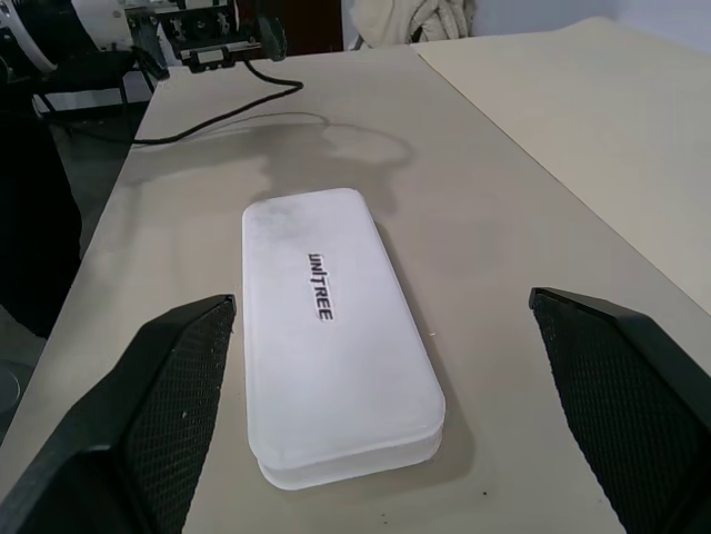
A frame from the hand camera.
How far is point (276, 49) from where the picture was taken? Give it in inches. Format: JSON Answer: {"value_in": 12.4}
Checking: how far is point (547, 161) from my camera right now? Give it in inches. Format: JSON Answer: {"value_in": 15.9}
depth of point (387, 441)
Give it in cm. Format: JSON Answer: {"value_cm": 18.1}
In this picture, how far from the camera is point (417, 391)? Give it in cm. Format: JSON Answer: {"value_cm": 19.6}
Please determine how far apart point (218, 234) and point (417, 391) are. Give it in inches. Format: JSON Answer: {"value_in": 8.2}
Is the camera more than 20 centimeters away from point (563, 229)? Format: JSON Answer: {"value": true}
